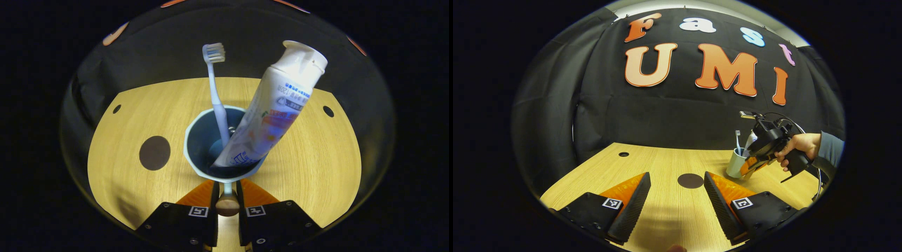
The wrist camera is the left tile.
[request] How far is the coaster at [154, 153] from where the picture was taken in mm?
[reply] 215
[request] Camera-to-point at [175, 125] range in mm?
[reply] 256
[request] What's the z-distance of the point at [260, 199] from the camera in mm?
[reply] 80
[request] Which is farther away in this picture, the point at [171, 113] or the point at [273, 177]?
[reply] point at [171, 113]
